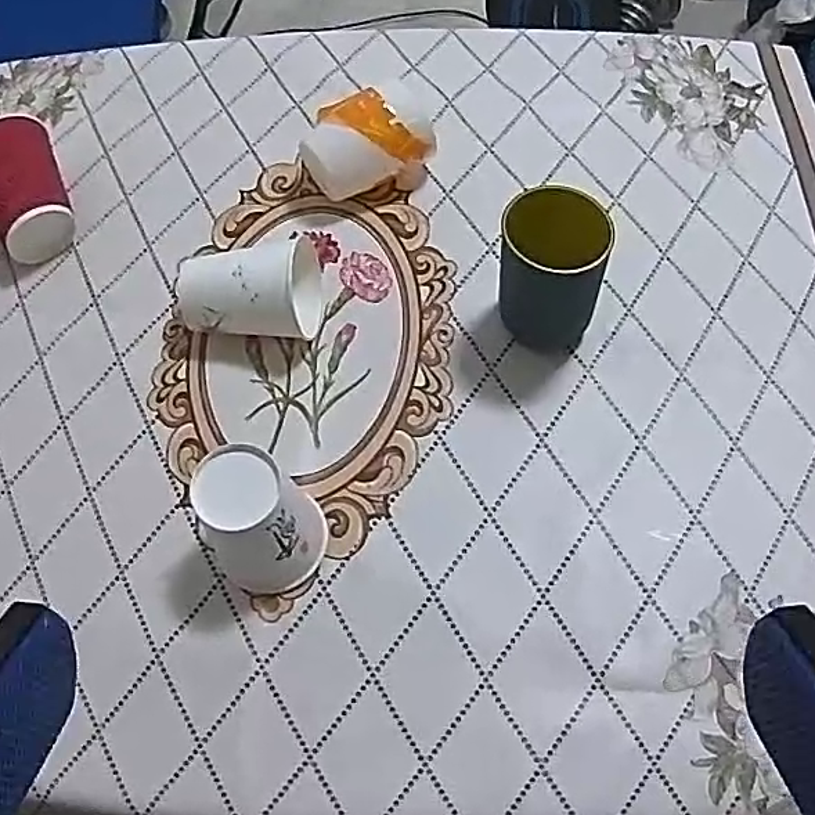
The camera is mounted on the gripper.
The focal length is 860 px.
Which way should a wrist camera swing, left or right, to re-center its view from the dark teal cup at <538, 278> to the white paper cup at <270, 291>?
left
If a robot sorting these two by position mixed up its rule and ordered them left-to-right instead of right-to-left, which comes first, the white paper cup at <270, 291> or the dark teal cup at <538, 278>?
the white paper cup
